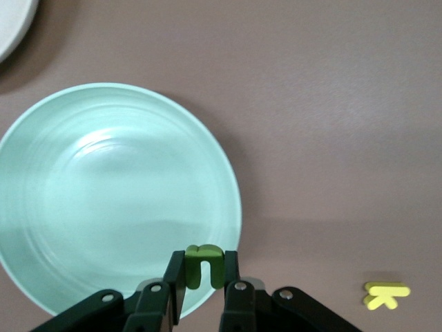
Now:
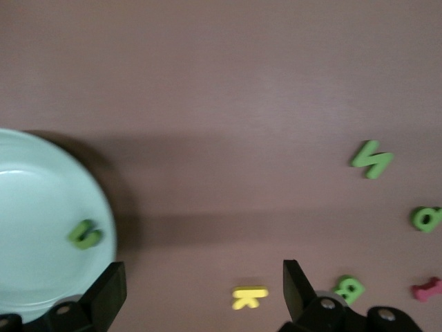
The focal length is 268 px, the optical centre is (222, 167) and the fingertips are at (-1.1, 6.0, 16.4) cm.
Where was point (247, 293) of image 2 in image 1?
[384, 291]
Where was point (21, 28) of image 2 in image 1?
out of view
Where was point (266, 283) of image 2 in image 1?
[407, 280]
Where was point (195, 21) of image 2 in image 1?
out of view
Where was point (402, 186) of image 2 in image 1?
out of view
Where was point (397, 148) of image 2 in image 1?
out of view
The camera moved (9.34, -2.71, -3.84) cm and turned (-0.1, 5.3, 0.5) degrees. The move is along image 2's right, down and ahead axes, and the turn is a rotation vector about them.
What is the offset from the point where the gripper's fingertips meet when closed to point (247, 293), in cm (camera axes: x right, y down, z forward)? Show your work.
Match in image 1: (384, 291)
Lens distortion: small
Corrected for the turn = (384, 291) rotated by (0.1, -5.3, -0.5) degrees = (353, 283)
Disparity in x = 353 - 247 = 106 px
Pixels from centre = 353 - 222 = 131 px
Depth = (focal length * move right - pixels from centre * move ahead) / disparity = (268 * 9.34 - 131 * (-3.84)) / 106 = (2503.12 - (-503.04)) / 106 = 3006.16 / 106 = 28.4 cm
Right of the camera = (x - centre x) * depth / focal length = (247 - 222) * 28.4 / 268 = 2.6 cm
Down from the camera = (y - centre y) * depth / focal length = (293 - 167) * 28.4 / 268 = 13.4 cm
From the fingertips = (right, down, depth) - fingertips = (2.6, 13.4, 28.4) - (-1.1, 6.0, 16.4) = (3.7, 7.4, 12.0) cm
Between the fingers? no
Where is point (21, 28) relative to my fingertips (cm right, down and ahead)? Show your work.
Match in image 1: out of view, so can't triangulate
Estimated depth ~ 23.8 cm
Right of the camera ~ -18.0 cm
Down from the camera ~ -12.4 cm
From the fingertips = (right, down, depth) - fingertips = (-18.0, -12.4, 23.8) - (-1.1, 6.0, 16.4) = (-16.9, -18.4, 7.4) cm
Between the fingers? no
